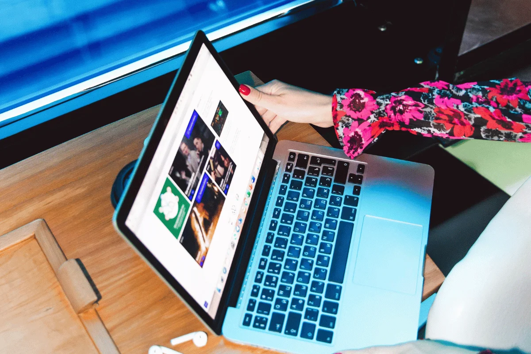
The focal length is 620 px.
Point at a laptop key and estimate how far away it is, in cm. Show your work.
Location: (340, 252)
Opposite edges: (335, 282), (347, 221)
Size in the image = √((347 - 335)² + (282 - 221)²) = 62 px
Actual size ≈ 8.0 cm
Depth = focal length × actual size / size in the image = 620 × 8.0 / 62 = 80.0 cm
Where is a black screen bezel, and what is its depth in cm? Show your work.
Location: (143, 171)
Opposite edges: (188, 305), (198, 31)
Size in the image = √((198 - 188)² + (305 - 31)²) = 274 px
Actual size ≈ 30.7 cm
Depth = focal length × actual size / size in the image = 620 × 30.7 / 274 = 69.5 cm
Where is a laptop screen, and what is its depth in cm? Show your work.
Location: (199, 184)
Opposite edges: (186, 290), (208, 50)
Size in the image = √((208 - 186)² + (290 - 50)²) = 241 px
Actual size ≈ 29.1 cm
Depth = focal length × actual size / size in the image = 620 × 29.1 / 241 = 74.9 cm
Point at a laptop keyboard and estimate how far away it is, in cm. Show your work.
Location: (305, 248)
Opposite edges: (285, 334), (326, 157)
Size in the image = √((326 - 285)² + (334 - 157)²) = 182 px
Actual size ≈ 23.6 cm
Depth = focal length × actual size / size in the image = 620 × 23.6 / 182 = 80.4 cm
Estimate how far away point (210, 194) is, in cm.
76.5
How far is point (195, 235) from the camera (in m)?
0.729
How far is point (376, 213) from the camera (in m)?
0.833
